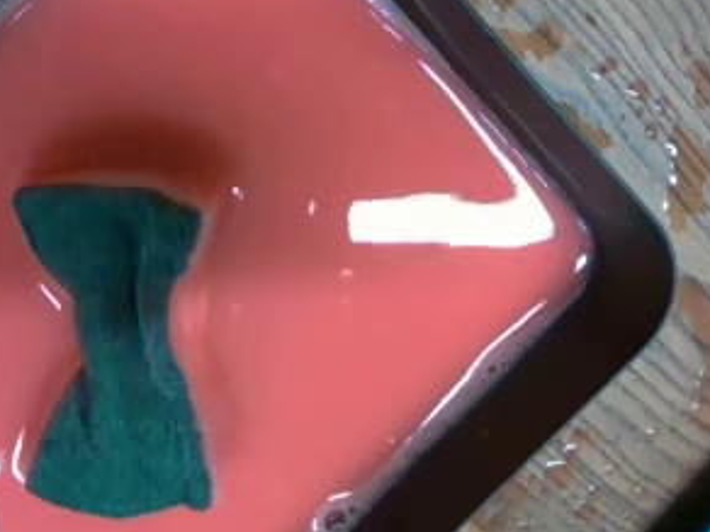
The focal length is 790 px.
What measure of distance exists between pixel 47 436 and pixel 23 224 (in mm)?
56

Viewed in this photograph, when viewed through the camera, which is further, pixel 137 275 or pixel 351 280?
pixel 351 280

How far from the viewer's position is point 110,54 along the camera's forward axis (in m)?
0.205

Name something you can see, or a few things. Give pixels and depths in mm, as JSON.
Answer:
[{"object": "wet red tray", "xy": [327, 42], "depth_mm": 213}, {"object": "sponge", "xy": [117, 370], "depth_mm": 203}]

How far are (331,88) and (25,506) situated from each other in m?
0.150

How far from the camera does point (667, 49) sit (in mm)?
238

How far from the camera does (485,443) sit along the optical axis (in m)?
0.231

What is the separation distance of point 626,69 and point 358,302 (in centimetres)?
10.8

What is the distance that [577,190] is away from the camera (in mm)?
229

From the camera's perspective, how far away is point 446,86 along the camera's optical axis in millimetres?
221

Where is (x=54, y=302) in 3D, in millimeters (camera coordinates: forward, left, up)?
(220, 83, -10)

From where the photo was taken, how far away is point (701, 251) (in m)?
0.257

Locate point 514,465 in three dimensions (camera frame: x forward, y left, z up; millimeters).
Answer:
(217, -44, -55)

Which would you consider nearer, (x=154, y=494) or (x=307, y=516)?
(x=154, y=494)

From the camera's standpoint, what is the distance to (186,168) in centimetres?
21.7

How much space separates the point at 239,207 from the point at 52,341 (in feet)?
0.211

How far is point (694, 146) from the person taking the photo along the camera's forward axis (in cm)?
24.7

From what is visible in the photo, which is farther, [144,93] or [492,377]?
[492,377]
